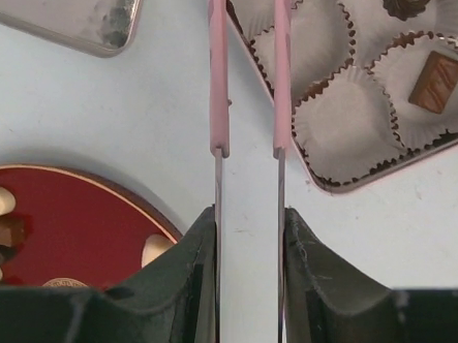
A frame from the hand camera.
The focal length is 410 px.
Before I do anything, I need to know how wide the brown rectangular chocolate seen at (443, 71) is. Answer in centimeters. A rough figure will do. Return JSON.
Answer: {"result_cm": 2}
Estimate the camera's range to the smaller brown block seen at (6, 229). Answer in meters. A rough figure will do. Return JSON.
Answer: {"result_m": 0.34}
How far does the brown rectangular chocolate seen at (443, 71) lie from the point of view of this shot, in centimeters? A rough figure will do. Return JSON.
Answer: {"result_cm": 25}
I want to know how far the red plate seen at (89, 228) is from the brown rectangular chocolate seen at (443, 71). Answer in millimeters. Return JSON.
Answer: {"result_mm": 296}
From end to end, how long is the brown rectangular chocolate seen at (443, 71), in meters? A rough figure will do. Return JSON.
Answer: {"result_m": 0.03}
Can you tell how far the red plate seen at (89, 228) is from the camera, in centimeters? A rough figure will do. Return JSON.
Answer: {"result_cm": 34}
